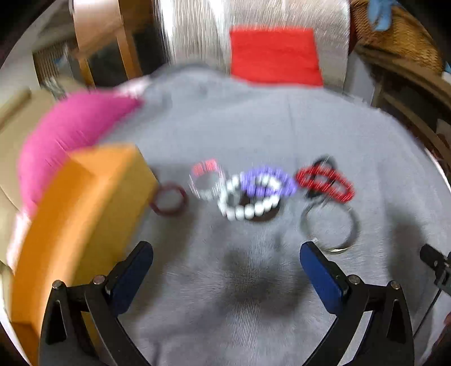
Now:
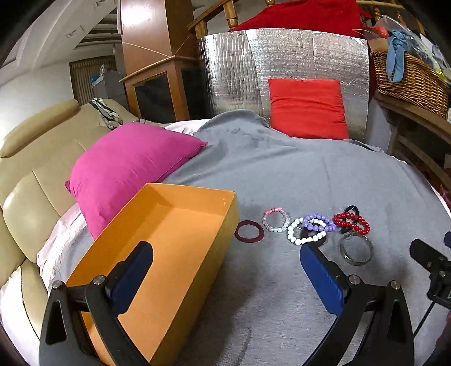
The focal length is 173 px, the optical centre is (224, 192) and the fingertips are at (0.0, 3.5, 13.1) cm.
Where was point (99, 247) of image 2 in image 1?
[34, 233]
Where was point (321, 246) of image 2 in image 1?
[273, 221]
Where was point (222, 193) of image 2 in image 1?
[120, 152]
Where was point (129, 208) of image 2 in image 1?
[54, 186]
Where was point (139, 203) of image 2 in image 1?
[62, 178]
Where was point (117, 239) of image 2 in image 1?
[45, 223]
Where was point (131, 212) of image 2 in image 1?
[56, 189]
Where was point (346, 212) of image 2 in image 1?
[315, 166]
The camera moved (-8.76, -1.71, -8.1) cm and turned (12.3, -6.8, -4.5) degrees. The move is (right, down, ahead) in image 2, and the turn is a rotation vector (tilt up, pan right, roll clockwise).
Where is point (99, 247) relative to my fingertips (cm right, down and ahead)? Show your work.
In image 1: (34, 233)
Lens distortion: too large to triangulate
Estimated depth: about 23.3 cm
Right of the camera: about -21.9 cm
Down from the camera: about 9.5 cm
Offset = (right, down, depth) - fingertips = (-21.9, 9.5, 23.3) - (0.0, 3.5, 13.1) = (-21.9, 6.0, 10.2) cm
If I closed now, would that point be between the fingertips? no
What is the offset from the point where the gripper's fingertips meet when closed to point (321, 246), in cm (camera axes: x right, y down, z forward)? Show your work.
In image 1: (273, 221)
Lens distortion: too large to triangulate
Estimated depth: about 23.0 cm
Right of the camera: about 15.1 cm
Down from the camera: about 8.3 cm
Offset = (right, down, depth) - fingertips = (15.1, 8.3, 23.0) - (0.0, 3.5, 13.1) = (15.1, 4.8, 9.9) cm
If I closed now, would that point be between the fingertips? no
